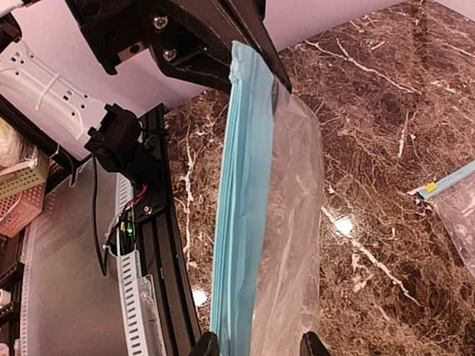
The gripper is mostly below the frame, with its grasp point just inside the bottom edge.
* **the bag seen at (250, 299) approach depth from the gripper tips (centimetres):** 0.9
